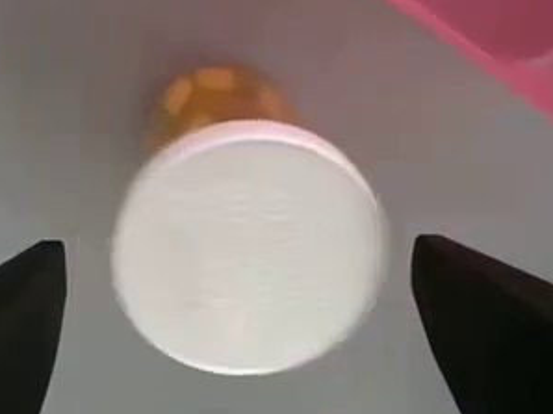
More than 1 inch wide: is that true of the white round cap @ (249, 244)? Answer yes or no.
Yes.
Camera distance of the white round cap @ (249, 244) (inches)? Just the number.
3.7
